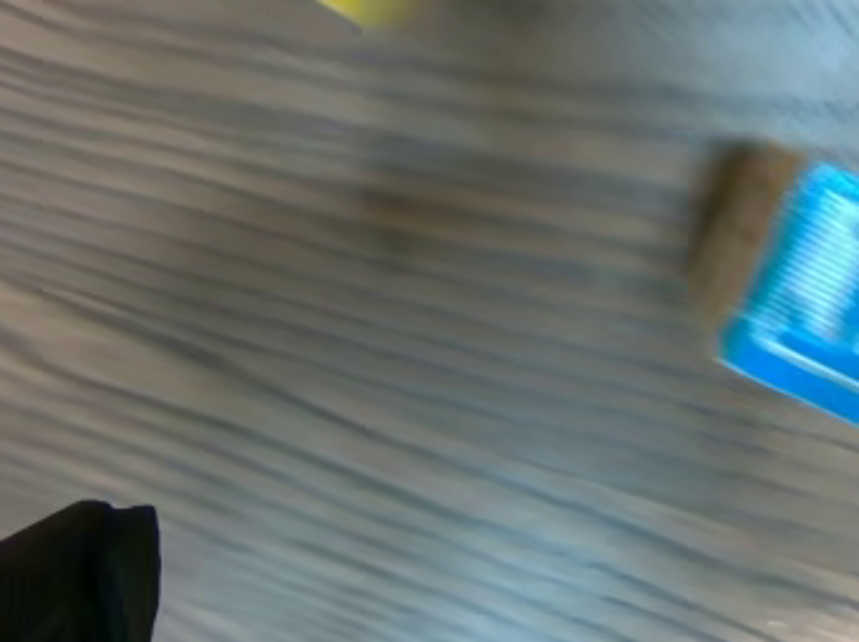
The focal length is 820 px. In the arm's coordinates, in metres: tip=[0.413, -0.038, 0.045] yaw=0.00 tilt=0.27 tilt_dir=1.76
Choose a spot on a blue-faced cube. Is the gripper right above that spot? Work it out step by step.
Blue-faced cube: pixel (847, 283)
Spot straight below the gripper: (538, 401)
Gap right in the image ≈ 0.042 m
Gap up in the image ≈ 0.029 m
Image right, in the arm's axes = (cos(yaw), sin(yaw)) = (cos(0.00), sin(0.00)) = (1.000, 0.000)
Image up, in the arm's axes = (-sin(yaw), cos(yaw)) = (0.000, 1.000)
Move = gap right × image right + gap up × image up = 0.042 × (1.000, 0.000) + 0.029 × (0.000, 1.000) = (0.042, 0.029) m
Target = tip + move = (0.413, -0.038) + (0.042, 0.029) = (0.455, -0.009) m
Length of the move = √(0.042² + 0.029²) = 0.051 m
Lined up (within 0.02 m)? 0.051 ≥ 0.02, so no
